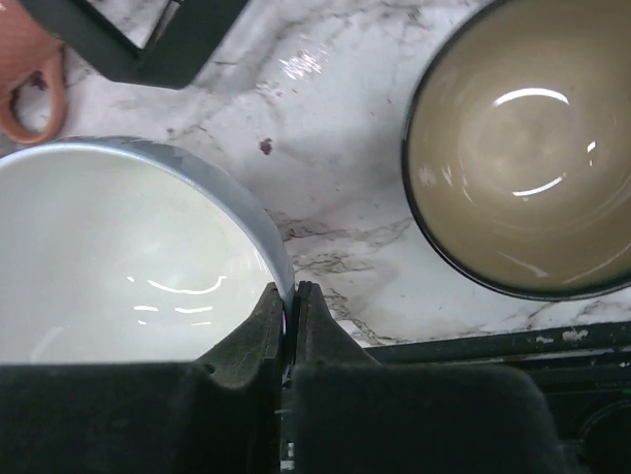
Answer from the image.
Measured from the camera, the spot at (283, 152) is 24 cm away.
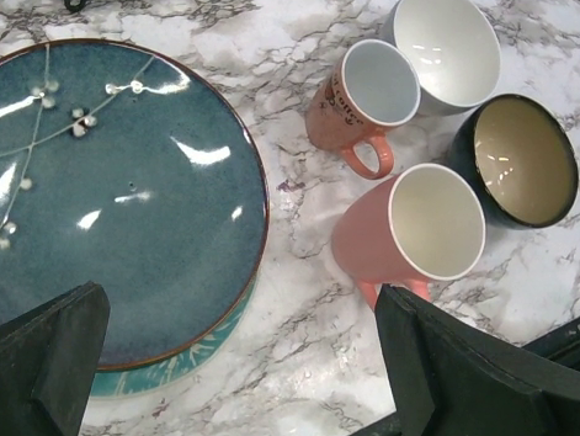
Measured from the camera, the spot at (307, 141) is 43 cm away.
